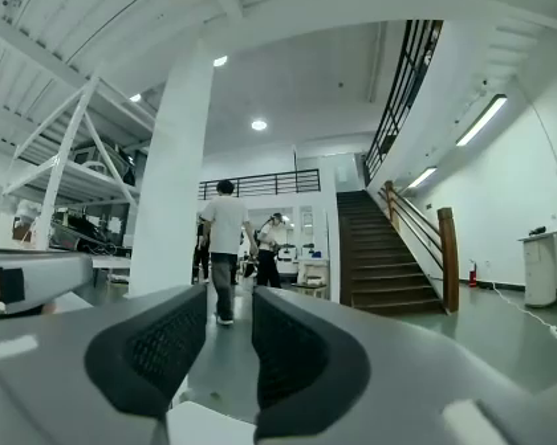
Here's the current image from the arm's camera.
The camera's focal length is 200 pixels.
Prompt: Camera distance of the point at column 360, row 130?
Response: It's 6.47m away.

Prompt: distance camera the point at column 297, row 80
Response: 4.94m from the camera.

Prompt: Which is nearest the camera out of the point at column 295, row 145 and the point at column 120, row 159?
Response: The point at column 120, row 159 is closer to the camera.

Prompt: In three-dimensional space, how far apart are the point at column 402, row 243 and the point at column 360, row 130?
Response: Somewhere around 4.61m.

